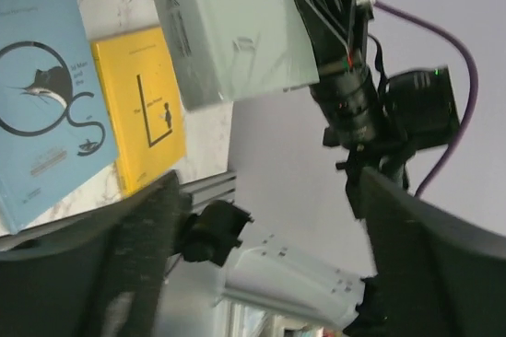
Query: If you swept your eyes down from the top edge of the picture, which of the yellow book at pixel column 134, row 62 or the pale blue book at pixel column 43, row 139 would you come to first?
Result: the yellow book
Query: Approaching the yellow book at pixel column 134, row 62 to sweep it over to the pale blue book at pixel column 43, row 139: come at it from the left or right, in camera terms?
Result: right
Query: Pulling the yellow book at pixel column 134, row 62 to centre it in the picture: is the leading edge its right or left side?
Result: right
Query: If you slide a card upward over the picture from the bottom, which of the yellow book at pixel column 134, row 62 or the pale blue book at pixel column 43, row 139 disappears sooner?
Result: the pale blue book
